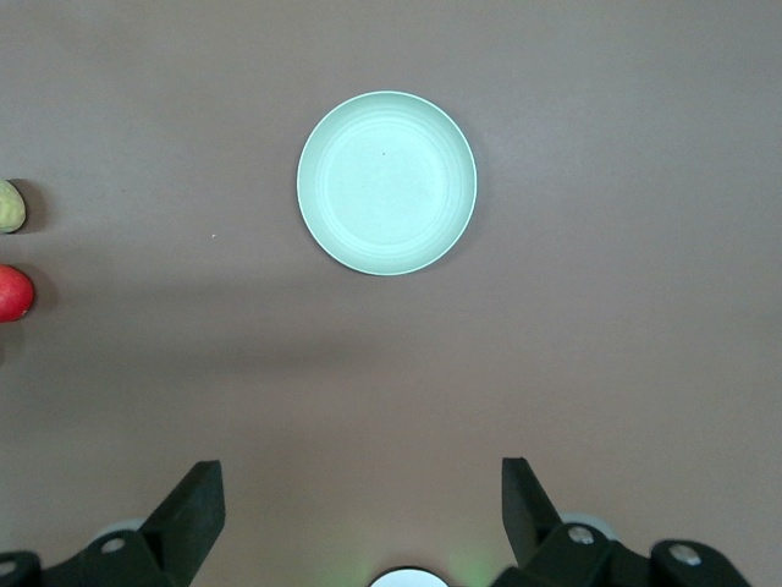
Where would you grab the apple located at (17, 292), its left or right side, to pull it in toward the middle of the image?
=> right
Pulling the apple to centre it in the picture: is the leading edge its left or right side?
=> right
